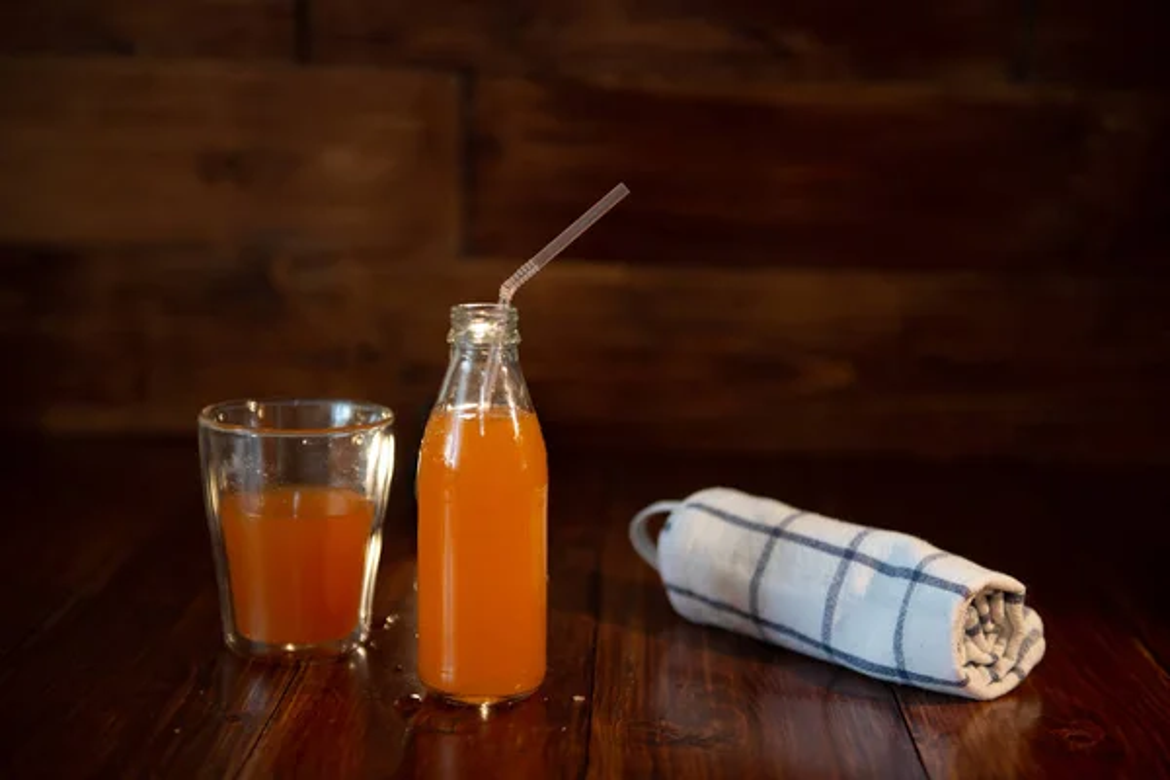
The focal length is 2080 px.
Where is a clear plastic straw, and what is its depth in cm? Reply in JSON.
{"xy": [537, 268], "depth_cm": 88.3}
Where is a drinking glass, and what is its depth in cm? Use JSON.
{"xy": [295, 519], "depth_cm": 92.2}
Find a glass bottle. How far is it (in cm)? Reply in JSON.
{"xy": [484, 519], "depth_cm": 86.7}
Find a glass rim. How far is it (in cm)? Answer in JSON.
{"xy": [293, 431], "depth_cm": 91.9}
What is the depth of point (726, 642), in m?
0.974
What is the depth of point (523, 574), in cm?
87.7
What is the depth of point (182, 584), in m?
1.054
